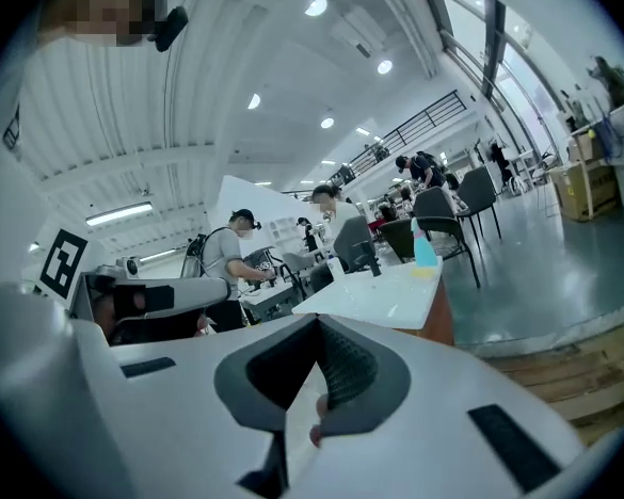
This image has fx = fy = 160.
[request] Point (397,304) is how far from point (176,199)?
Options: 396.4 centimetres | 269.5 centimetres | 183.3 centimetres
[reply] 396.4 centimetres
[request] Q: distance between point (242,95) and point (261,305)?
Options: 414.0 centimetres | 95.2 centimetres | 198.5 centimetres | 863.6 centimetres
[reply] 198.5 centimetres
[request] What is the range offset of point (239,108) behind point (332,309)?
Options: 61.7 centimetres | 37.2 centimetres
[reply] 61.7 centimetres
